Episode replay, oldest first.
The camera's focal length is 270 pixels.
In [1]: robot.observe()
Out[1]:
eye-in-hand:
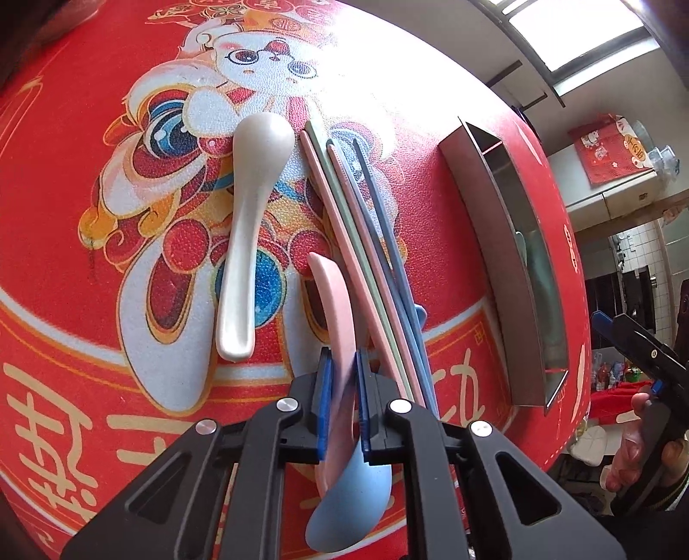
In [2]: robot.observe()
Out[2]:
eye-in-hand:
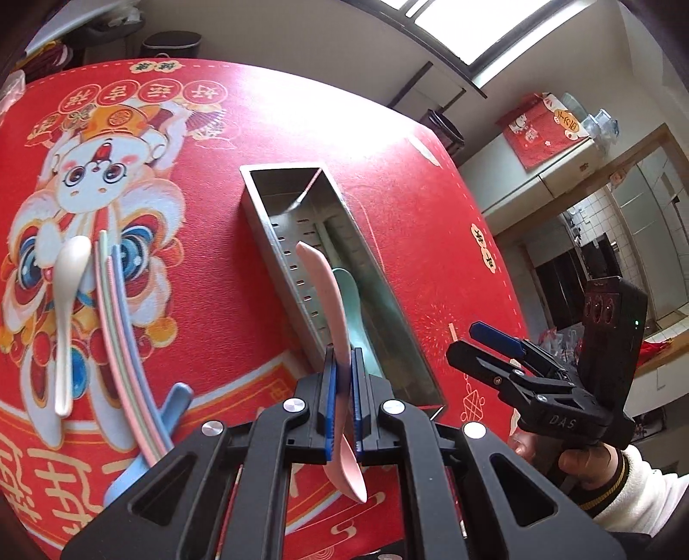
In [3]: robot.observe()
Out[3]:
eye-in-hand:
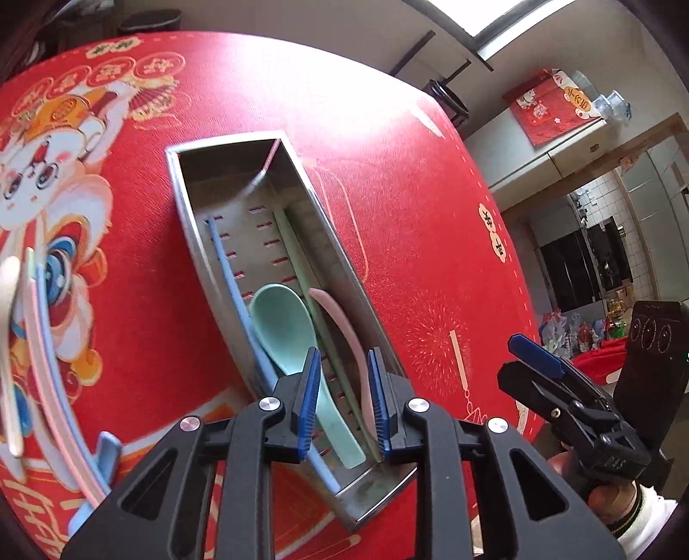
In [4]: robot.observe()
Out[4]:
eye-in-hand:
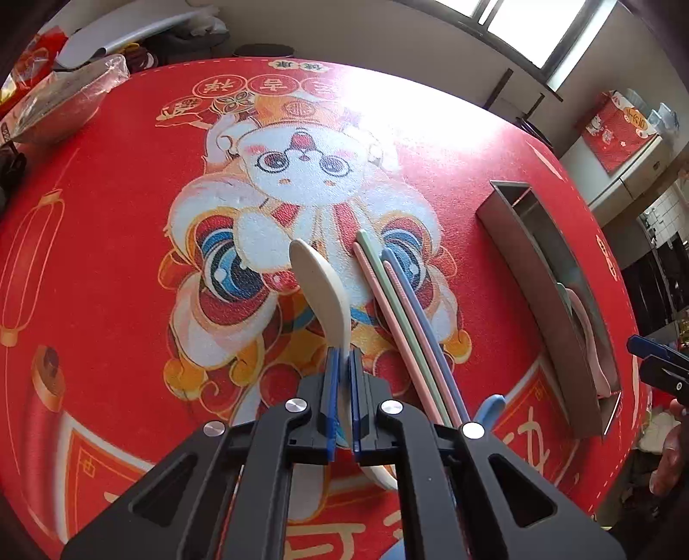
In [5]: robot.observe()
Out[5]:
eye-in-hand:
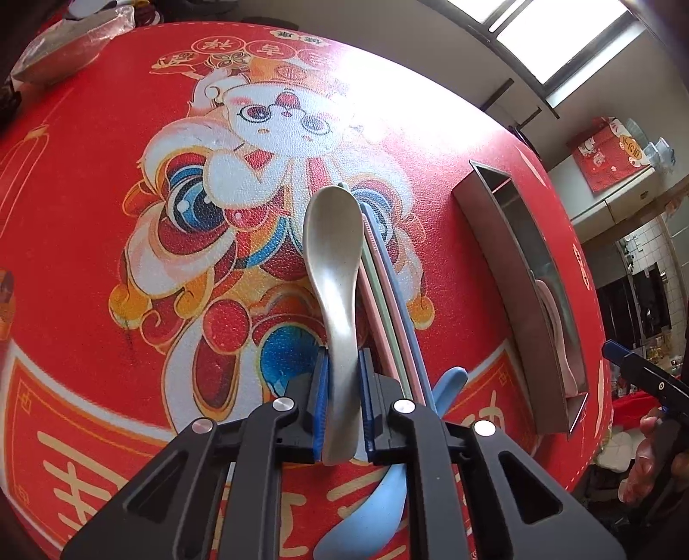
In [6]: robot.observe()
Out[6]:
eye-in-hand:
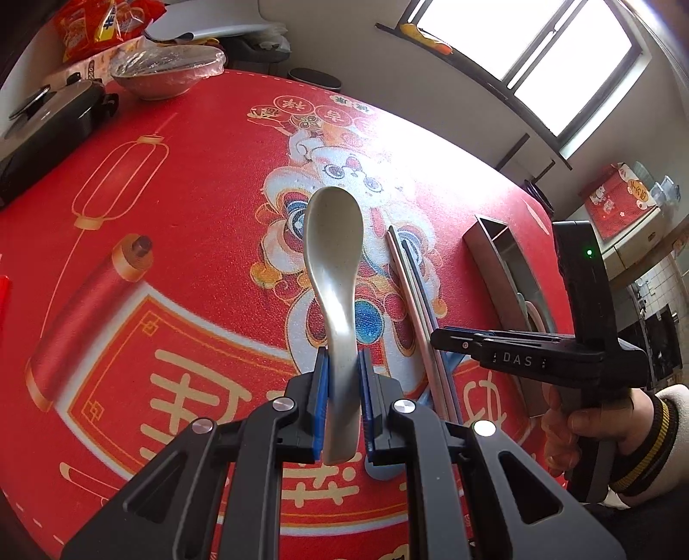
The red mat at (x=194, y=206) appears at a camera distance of 0.211 m.
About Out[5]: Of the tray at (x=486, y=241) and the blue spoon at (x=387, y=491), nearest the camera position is the blue spoon.
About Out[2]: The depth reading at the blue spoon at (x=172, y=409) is 0.138 m.
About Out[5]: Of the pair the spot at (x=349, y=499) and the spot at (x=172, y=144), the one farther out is the spot at (x=172, y=144).
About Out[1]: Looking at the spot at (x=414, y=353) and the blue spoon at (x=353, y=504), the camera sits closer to the blue spoon at (x=353, y=504).
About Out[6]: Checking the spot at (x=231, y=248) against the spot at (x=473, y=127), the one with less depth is the spot at (x=231, y=248).
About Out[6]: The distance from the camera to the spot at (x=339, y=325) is 0.121 m.
